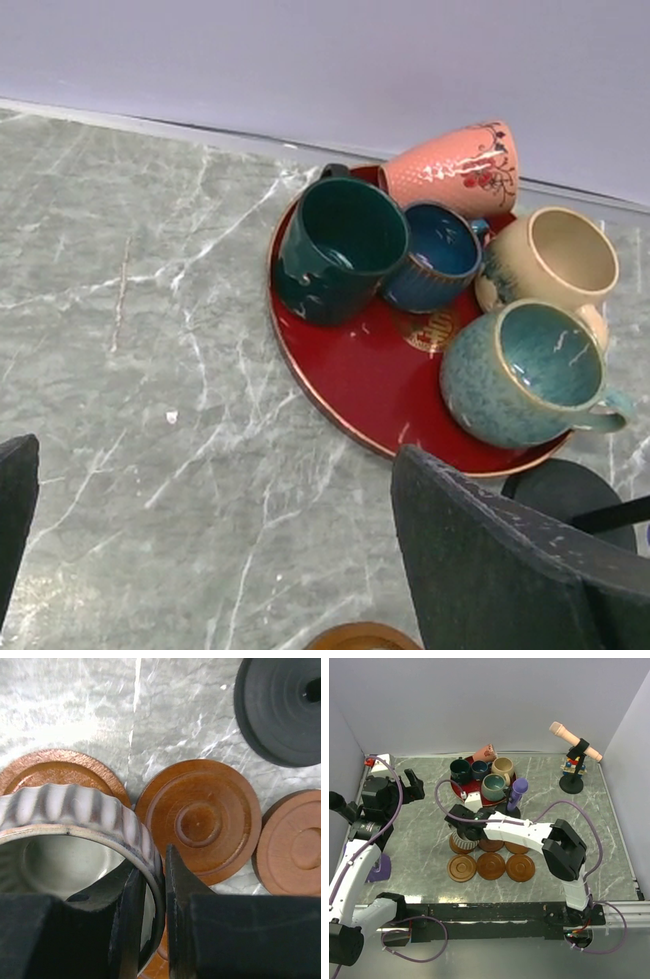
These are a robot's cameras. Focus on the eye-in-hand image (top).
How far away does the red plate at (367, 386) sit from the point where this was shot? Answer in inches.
The red plate at (367, 386) lies at roughly 19.4in from the camera.
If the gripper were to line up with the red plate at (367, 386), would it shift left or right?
With the gripper as reference, the red plate at (367, 386) sits to the right.
